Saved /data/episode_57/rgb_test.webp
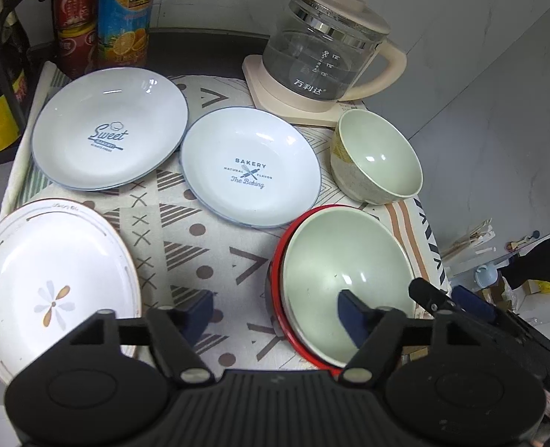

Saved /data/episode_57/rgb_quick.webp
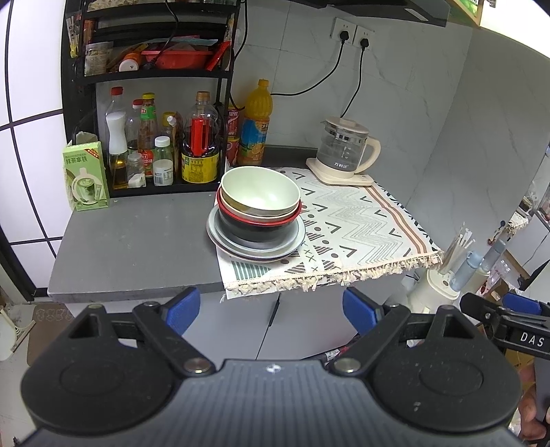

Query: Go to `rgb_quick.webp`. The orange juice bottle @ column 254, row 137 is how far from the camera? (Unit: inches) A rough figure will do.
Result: 28
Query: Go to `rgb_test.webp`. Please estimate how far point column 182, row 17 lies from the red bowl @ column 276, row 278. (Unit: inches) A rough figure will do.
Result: 17
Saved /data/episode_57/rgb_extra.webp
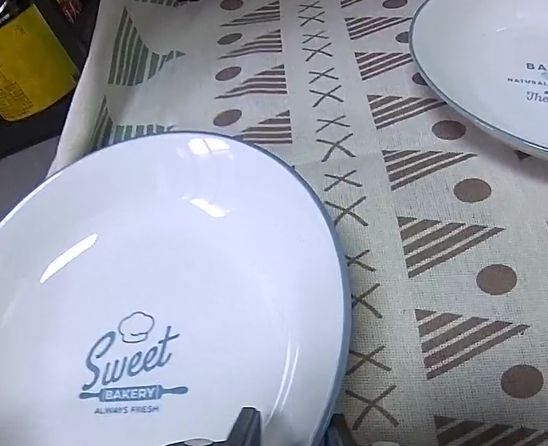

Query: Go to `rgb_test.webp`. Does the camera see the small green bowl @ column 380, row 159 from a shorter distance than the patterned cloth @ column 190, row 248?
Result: no
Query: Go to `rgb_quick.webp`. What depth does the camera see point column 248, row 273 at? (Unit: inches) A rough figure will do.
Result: 18
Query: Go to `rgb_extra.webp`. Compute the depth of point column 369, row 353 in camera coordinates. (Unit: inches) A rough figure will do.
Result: 7
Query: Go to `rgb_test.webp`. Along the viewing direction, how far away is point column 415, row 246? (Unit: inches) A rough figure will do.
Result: 16
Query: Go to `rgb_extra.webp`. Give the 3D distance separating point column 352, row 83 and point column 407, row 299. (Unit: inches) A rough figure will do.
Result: 6
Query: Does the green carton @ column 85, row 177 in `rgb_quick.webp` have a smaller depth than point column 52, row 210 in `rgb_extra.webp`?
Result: no
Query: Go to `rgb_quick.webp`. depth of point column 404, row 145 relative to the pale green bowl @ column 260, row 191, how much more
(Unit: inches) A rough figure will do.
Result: 20
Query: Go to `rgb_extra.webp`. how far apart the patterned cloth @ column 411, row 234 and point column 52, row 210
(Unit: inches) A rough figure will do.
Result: 6
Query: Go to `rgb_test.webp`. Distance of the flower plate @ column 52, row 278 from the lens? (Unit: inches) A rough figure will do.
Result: 8
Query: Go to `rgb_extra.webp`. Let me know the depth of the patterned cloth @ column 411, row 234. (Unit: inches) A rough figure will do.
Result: 8
